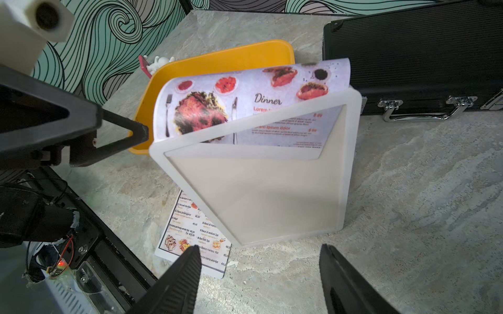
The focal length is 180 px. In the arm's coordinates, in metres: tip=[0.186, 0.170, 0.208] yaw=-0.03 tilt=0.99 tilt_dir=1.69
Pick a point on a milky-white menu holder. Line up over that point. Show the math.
Milky-white menu holder: pixel (268, 201)
Where the gripper would land: (284, 259)
Gap right in the image ≈ -0.006 m
Gap up in the image ≈ 0.053 m
Image right, in the arm's axes = (cos(yaw), sin(yaw)) = (cos(-0.03), sin(-0.03)) = (1.000, -0.030)
Image up, in the arm's axes = (-sin(yaw), cos(yaw)) = (0.030, 1.000)
Move = gap right × image right + gap up × image up = -0.006 × (1.000, -0.030) + 0.053 × (0.030, 1.000) = (-0.004, 0.053) m
Goal = tip + move = (0.186, 0.170) + (-0.004, 0.053) = (0.182, 0.223) m
Distance to move = √((-0.004)² + 0.053²) = 0.053 m
Already lined up (within 0.02 m)? 0.053 ≥ 0.02, so no
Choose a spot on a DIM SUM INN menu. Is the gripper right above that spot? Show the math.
DIM SUM INN menu: pixel (189, 229)
Where the gripper would land: (284, 259)
Gap right in the image ≈ -0.167 m
Gap up in the image ≈ 0.043 m
Image right, in the arm's axes = (cos(yaw), sin(yaw)) = (cos(-0.03), sin(-0.03)) = (1.000, -0.030)
Image up, in the arm's axes = (-sin(yaw), cos(yaw)) = (0.030, 1.000)
Move = gap right × image right + gap up × image up = -0.167 × (1.000, -0.030) + 0.043 × (0.030, 1.000) = (-0.166, 0.048) m
Goal = tip + move = (0.186, 0.170) + (-0.166, 0.048) = (0.020, 0.218) m
Distance to move = √((-0.166)² + 0.048²) = 0.173 m
Lined up (within 0.02 m)? 0.173 ≥ 0.02, so no
